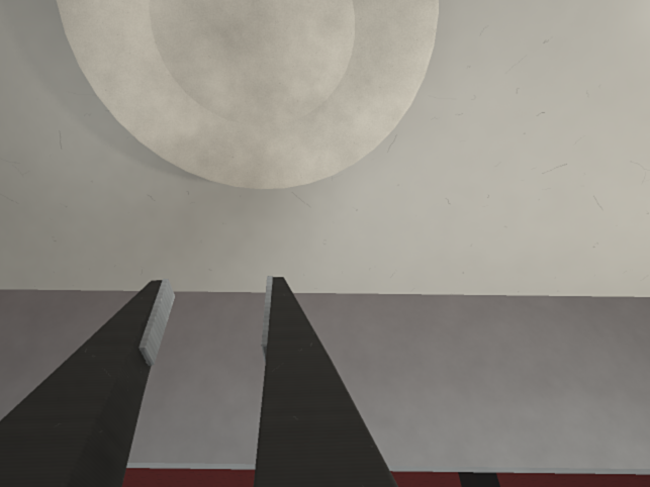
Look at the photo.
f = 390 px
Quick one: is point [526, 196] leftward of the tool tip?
no
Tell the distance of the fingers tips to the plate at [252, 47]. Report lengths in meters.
Estimated at 0.223 meters.
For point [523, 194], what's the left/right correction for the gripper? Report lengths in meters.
Estimate: 0.235 meters right.
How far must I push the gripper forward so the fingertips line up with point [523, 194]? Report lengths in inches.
Roughly 8.6 inches.
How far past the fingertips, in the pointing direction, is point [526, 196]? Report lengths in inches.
Close to 8.6 inches.
